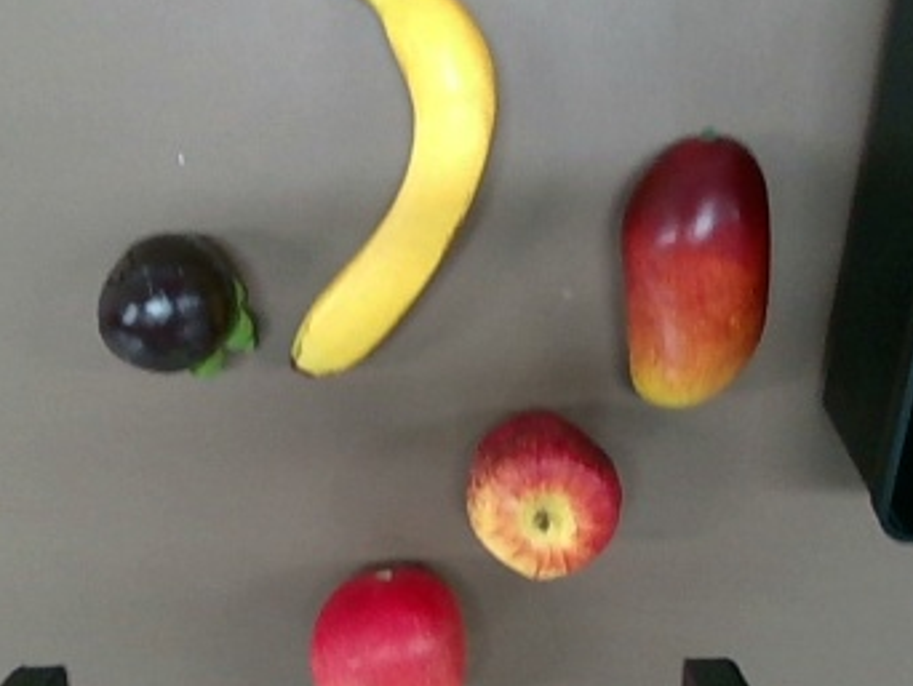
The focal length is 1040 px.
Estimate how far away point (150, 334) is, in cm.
44.3
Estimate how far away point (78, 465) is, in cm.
51.9
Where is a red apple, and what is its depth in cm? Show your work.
Position in the image: (543, 497)
Endpoints: (483, 437), (600, 554)
Span in pixels = √((600 - 483)² + (554 - 437)²) = 165 px
Real span ≈ 7.3 cm
Distance from the camera = focal length × real span / span in pixels = 1040 × 7.3 / 165 = 46.0 cm
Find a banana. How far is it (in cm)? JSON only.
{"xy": [436, 44], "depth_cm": 42.9}
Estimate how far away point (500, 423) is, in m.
0.50
